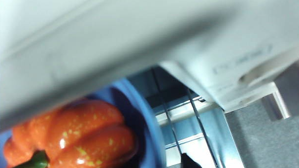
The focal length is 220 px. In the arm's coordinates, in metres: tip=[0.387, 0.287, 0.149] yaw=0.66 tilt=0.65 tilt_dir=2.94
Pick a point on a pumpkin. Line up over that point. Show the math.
Pumpkin: at (67, 155)
Where the gripper would land: (161, 161)
Offset right in the image ≈ -0.035 m
Offset up in the image ≈ 0.003 m
Image right, in the arm's axes = (cos(yaw), sin(yaw)) = (cos(0.66), sin(0.66)) = (0.790, 0.613)
Image up, in the arm's axes = (-sin(yaw), cos(yaw)) = (-0.613, 0.790)
Move = offset right * image right + offset up * image up = -0.035 * (0.790, 0.613) + 0.003 * (-0.613, 0.790) = (-0.029, -0.019) m
Goal = tip + move = (0.387, 0.287) + (-0.029, -0.019) = (0.358, 0.268) m
Distance to move = sqrt((-0.029)^2 + (-0.019)^2) = 0.035 m
Already lined up (within 0.02 m)? 0.035 >= 0.02, so no
